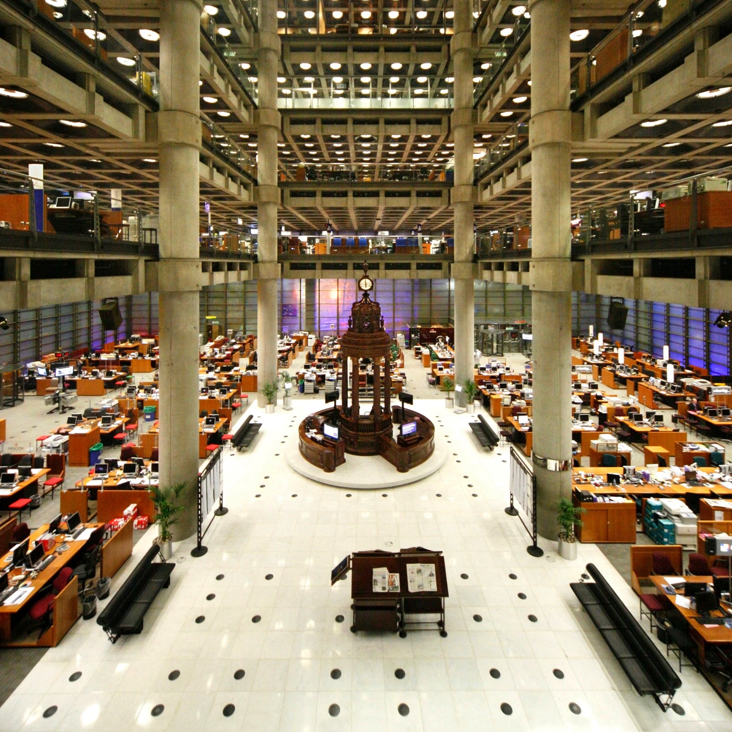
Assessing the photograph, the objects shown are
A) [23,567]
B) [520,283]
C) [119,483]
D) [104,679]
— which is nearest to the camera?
[104,679]

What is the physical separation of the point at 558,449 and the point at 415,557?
4.48m

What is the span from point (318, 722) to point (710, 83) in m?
11.5

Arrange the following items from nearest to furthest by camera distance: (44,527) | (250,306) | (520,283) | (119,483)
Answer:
(44,527)
(119,483)
(520,283)
(250,306)

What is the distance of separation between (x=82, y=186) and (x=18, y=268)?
14826 millimetres

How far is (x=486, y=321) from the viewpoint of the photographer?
140 feet

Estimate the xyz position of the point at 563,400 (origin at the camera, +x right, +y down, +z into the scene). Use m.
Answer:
(4.50, 0.79, 10.58)

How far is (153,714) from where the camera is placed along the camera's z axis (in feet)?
21.0

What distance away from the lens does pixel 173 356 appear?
10.5 meters

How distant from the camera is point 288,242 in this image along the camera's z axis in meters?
27.7

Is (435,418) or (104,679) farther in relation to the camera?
(435,418)

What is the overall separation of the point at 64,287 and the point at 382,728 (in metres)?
8.53

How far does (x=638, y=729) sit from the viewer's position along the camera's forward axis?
6218mm

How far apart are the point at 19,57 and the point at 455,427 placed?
16.4 m

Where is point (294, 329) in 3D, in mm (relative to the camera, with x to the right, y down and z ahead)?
(-6798, -3499, 44050)

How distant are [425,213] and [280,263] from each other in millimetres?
13108

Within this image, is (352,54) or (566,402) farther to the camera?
(352,54)

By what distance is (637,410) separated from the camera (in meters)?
18.1

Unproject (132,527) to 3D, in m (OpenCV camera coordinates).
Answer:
(-5.26, 3.64, 10.45)

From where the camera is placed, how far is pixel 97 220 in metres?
8.73

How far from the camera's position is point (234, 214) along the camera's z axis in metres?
27.3

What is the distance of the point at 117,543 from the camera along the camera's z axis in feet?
31.0

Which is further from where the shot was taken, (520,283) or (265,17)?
(265,17)
